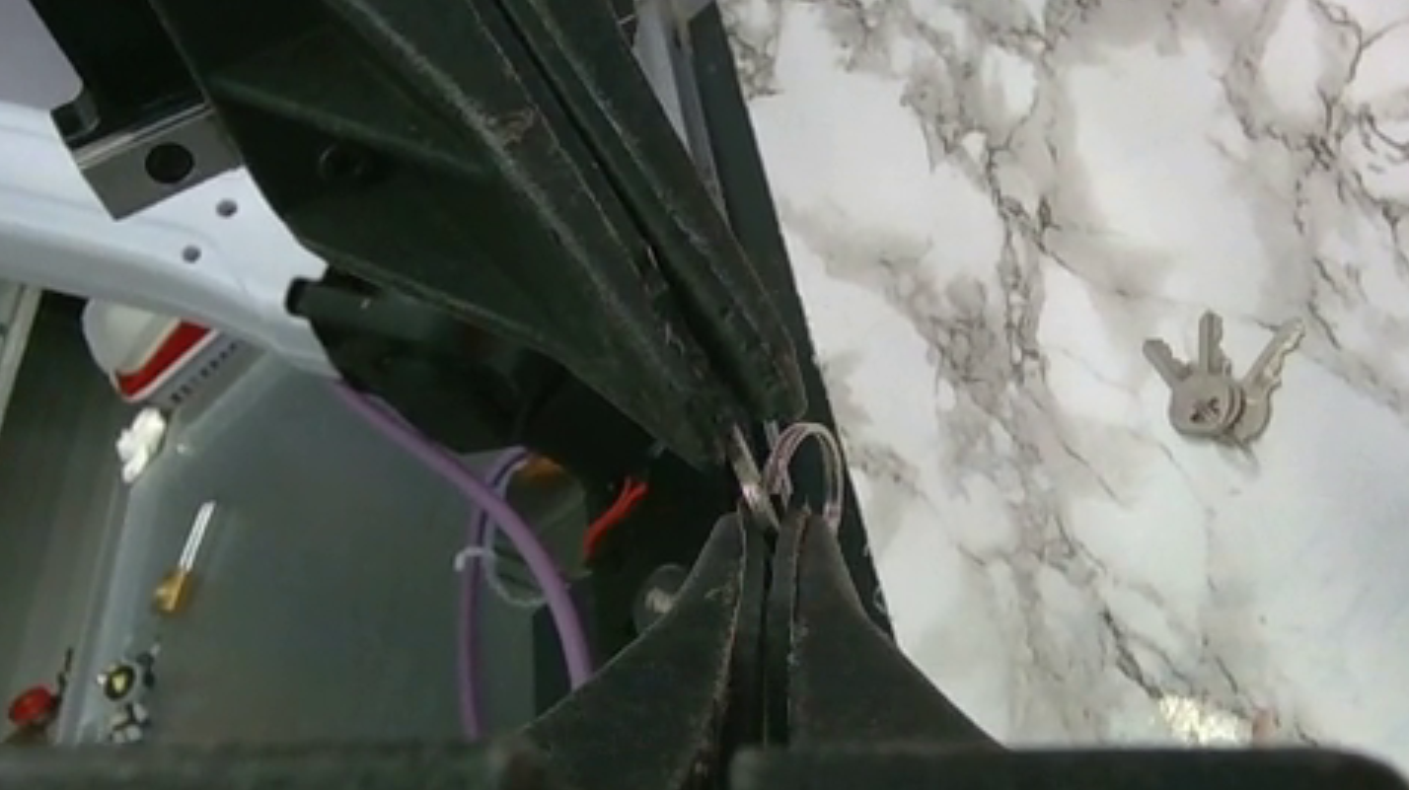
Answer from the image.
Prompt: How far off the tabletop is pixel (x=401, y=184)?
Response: 9.2 inches.

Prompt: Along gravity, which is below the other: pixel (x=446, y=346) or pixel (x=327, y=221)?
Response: Pixel (x=446, y=346).

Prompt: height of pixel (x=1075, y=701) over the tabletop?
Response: 0.0 inches.

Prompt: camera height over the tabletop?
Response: 11.4 inches.

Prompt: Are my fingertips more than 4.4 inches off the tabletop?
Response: Yes.

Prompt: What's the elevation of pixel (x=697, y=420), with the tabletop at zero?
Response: 8.6 inches.

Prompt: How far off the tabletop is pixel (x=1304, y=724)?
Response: 0.0 inches.

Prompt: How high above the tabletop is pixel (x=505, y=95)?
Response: 9.7 inches.

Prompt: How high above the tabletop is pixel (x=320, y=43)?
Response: 9.9 inches.

